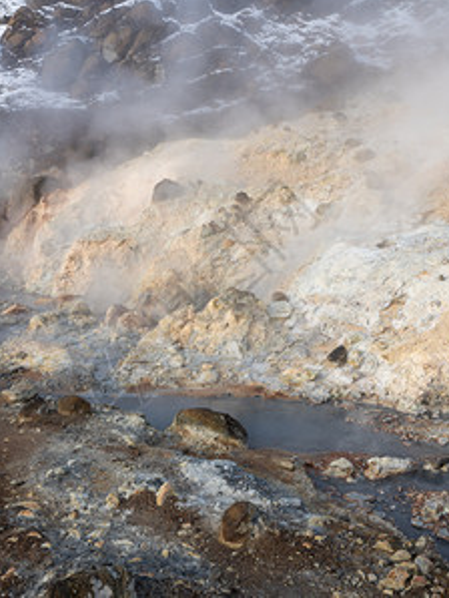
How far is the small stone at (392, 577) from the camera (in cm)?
463.7
